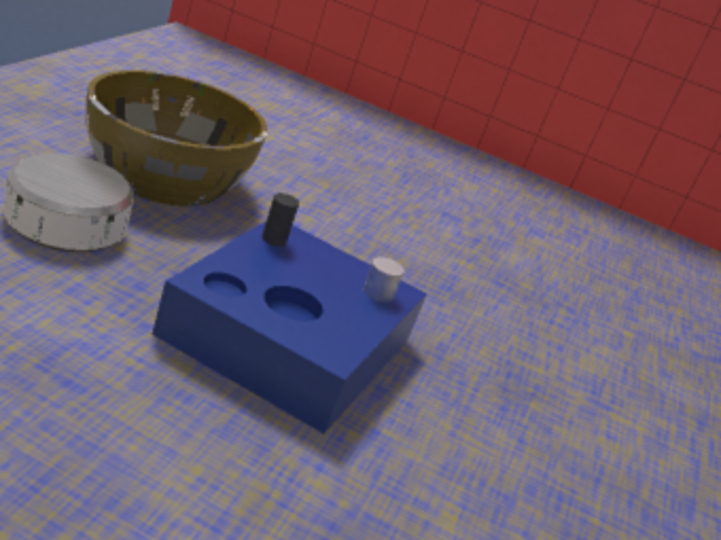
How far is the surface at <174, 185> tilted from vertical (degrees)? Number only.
24

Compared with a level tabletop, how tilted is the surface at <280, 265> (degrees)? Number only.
0

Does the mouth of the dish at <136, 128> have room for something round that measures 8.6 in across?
no

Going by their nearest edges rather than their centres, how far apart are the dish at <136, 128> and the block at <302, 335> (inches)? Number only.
2.5

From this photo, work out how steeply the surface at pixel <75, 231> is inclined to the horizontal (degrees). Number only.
90

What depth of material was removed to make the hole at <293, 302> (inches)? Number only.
0.4

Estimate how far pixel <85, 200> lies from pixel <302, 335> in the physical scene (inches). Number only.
7.2

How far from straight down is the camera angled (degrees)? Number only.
63

